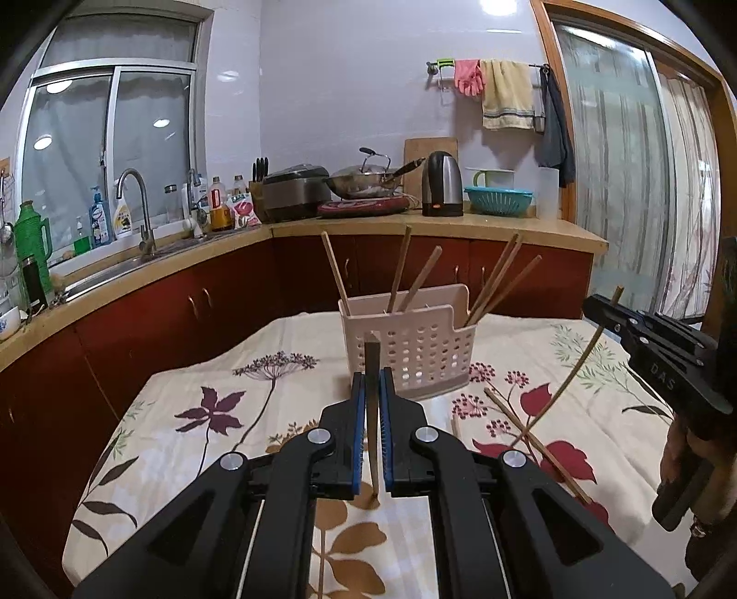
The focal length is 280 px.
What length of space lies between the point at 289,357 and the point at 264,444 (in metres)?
0.23

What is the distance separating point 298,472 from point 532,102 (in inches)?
54.92

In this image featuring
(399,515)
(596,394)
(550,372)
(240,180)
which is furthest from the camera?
(240,180)

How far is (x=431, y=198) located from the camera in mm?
875

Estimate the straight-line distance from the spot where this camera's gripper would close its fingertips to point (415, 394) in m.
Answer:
0.28

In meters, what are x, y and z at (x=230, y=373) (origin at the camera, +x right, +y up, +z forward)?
(-0.259, -0.119, 0.467)

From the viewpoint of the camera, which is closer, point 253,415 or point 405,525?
point 405,525

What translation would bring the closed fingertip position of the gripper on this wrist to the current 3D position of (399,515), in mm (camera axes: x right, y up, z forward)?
(29, -174, 100)

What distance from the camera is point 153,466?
25.8cm

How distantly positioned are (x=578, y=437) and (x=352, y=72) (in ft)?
5.59

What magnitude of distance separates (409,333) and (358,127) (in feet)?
4.35

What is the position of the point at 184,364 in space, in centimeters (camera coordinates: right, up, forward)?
(-55.0, -16.1, 69.3)

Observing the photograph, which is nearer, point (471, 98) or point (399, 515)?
point (399, 515)

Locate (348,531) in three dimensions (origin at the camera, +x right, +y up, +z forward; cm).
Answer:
(-2.2, -21.8, 21.5)

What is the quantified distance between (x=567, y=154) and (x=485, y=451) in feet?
3.84

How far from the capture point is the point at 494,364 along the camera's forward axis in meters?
0.45

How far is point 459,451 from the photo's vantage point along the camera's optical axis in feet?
0.23

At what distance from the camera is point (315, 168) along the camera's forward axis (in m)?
1.12

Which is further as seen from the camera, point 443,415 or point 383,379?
point 443,415

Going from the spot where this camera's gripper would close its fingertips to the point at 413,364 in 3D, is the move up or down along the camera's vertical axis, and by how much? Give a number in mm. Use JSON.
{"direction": "down", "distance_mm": 38}

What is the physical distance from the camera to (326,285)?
3.304ft

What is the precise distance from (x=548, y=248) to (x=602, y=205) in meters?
0.97

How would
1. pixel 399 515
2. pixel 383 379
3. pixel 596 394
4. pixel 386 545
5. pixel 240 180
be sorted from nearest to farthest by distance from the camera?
1. pixel 383 379
2. pixel 386 545
3. pixel 399 515
4. pixel 596 394
5. pixel 240 180

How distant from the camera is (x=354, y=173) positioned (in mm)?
974

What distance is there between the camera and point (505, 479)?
5.9 centimetres

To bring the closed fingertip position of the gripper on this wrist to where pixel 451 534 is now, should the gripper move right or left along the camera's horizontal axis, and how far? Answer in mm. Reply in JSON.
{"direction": "right", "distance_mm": 18}

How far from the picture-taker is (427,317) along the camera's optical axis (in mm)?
341
